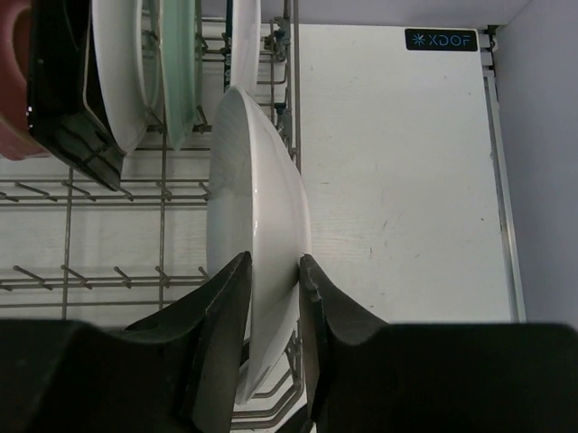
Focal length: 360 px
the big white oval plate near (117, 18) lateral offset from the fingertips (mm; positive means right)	-127
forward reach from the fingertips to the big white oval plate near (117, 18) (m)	0.209
